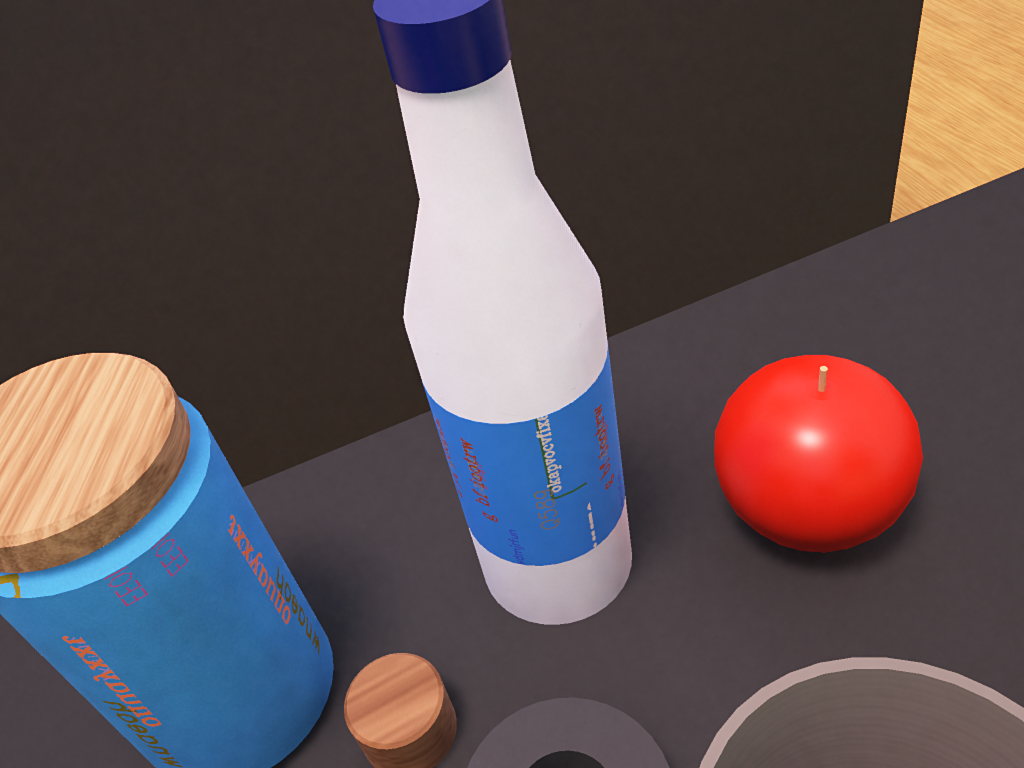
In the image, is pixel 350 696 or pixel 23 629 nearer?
pixel 23 629

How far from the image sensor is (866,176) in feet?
3.269

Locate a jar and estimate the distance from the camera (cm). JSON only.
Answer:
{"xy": [151, 569], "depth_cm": 25.5}

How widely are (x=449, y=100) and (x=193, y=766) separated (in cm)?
23.6

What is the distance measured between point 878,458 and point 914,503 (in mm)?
67

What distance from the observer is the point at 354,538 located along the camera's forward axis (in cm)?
40.6

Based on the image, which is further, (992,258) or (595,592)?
(992,258)

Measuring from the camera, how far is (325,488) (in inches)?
16.88

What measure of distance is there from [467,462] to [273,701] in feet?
0.343

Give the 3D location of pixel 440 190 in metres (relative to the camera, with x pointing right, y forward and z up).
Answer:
(-0.018, 0.243, 0.049)

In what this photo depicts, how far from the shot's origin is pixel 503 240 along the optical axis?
0.250 meters

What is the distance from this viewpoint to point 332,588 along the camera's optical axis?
39.0 cm

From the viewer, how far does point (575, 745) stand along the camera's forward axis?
12.17 inches

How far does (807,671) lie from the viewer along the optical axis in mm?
233

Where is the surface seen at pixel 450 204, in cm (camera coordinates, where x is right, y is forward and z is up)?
(-1.6, 24.5, 4.6)

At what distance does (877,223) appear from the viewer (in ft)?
3.444

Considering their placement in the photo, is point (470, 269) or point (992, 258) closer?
point (470, 269)

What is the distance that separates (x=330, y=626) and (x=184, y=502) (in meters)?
0.136
